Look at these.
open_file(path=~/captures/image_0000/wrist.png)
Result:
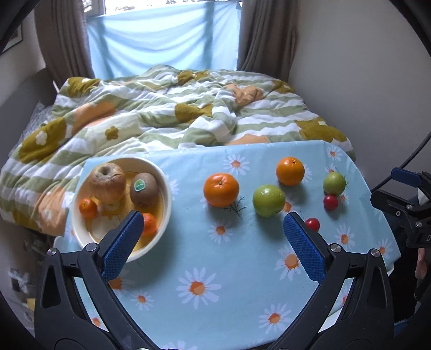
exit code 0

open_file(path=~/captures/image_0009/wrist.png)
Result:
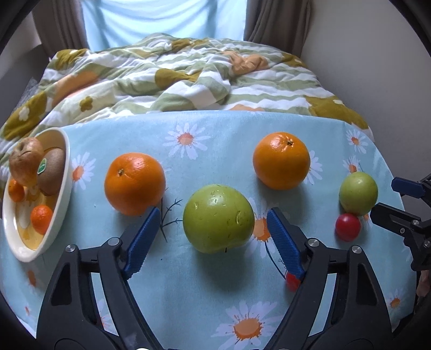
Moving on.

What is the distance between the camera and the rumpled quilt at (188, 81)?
0.469 m

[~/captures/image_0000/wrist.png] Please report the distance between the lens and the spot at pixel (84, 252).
0.056 m

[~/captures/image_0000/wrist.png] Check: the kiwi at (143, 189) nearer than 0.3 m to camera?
yep

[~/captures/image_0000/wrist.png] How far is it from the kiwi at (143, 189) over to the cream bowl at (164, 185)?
0.035 m

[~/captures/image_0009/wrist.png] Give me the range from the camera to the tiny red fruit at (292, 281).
0.101 m

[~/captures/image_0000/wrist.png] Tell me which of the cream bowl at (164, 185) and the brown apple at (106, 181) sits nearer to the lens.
the brown apple

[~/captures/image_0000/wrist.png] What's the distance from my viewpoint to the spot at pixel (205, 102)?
0.803 m

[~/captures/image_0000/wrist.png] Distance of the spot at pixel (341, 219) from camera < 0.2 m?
nope

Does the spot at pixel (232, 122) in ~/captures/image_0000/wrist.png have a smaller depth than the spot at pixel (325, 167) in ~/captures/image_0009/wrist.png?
nope

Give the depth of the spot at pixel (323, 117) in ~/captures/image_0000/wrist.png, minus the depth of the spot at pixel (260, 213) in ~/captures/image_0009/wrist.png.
0.748 m

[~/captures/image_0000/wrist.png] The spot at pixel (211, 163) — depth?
0.338 m

